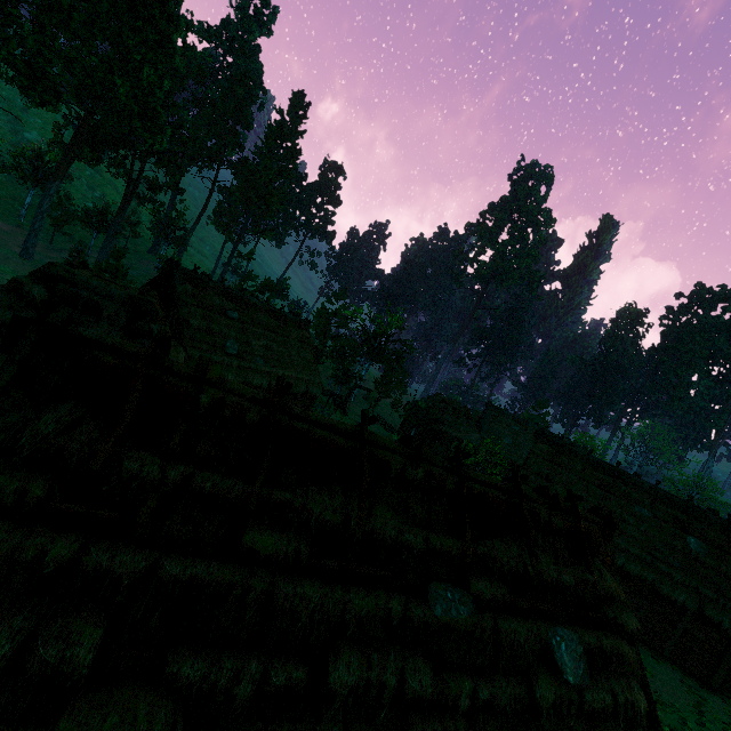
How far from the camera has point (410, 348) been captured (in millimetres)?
51156

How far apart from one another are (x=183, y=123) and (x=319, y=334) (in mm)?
31133

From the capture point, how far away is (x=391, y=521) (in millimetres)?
6141

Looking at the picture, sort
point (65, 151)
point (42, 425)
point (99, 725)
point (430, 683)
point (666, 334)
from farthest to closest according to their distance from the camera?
point (666, 334) > point (65, 151) > point (430, 683) > point (42, 425) > point (99, 725)

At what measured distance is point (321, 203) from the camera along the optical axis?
68.1 meters

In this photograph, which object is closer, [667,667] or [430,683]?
[430,683]

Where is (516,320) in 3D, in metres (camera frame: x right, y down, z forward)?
(30.80, -9.18, 74.38)

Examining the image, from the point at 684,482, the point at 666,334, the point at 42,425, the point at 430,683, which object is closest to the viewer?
the point at 42,425

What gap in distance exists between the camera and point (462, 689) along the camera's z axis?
5379 mm

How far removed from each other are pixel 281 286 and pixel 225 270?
919 cm

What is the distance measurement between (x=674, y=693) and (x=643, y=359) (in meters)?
73.2

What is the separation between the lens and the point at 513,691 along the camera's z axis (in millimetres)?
5785

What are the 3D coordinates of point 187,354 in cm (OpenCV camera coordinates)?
(-908, -55, 1869)

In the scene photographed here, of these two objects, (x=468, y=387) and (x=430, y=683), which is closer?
(x=430, y=683)

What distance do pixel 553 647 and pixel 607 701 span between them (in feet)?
4.77

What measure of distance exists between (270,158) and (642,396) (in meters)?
85.8

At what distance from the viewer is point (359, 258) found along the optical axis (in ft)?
261

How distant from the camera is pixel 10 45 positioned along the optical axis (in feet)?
87.9

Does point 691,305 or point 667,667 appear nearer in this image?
point 667,667

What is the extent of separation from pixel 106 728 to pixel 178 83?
57148mm

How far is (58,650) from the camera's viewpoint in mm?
3539

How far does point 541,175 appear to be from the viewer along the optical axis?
73062 mm

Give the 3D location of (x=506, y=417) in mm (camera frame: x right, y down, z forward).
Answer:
(17512, 6452, 45375)
